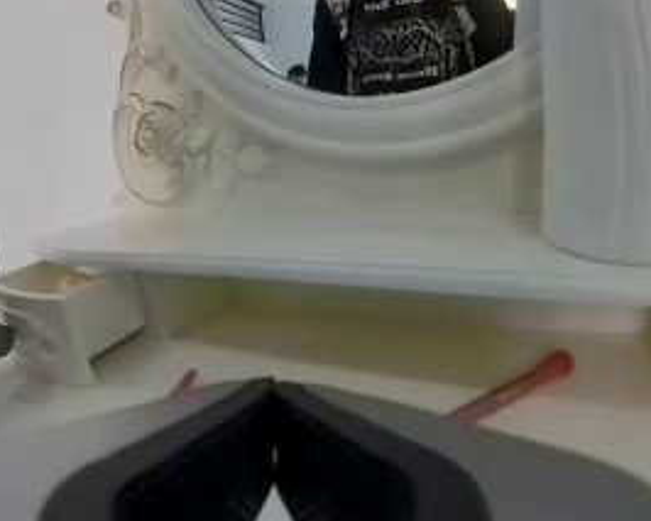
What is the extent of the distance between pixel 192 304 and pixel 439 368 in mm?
217

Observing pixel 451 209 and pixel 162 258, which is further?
pixel 451 209

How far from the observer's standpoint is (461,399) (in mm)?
218

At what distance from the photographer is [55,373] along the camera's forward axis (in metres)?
0.25

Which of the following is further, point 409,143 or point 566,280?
point 409,143

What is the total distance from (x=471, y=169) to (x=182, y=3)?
1.002 ft

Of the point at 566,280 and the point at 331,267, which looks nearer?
the point at 566,280

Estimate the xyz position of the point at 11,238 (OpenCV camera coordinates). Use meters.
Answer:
(-0.698, -0.029, 0.661)

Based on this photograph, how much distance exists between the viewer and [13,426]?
196mm

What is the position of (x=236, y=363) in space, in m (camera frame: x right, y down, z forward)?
(-0.067, 0.079, 0.276)

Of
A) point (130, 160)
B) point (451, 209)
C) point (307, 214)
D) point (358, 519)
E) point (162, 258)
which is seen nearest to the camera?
point (358, 519)

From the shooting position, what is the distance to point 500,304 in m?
0.28

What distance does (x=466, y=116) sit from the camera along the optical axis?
23.7cm

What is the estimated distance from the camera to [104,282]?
271 mm

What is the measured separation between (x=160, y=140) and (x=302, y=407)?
0.34 metres

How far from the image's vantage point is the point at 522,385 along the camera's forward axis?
21.4 cm

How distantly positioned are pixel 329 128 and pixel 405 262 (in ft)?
0.45

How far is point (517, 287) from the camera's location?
164 mm

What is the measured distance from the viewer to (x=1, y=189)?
62.2 centimetres

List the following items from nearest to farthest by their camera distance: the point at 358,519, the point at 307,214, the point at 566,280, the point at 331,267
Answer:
the point at 358,519
the point at 566,280
the point at 331,267
the point at 307,214

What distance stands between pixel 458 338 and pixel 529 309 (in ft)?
0.19

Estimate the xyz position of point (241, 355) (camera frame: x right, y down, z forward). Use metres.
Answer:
(-0.065, 0.076, 0.285)

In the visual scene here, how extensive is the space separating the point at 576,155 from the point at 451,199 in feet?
0.39
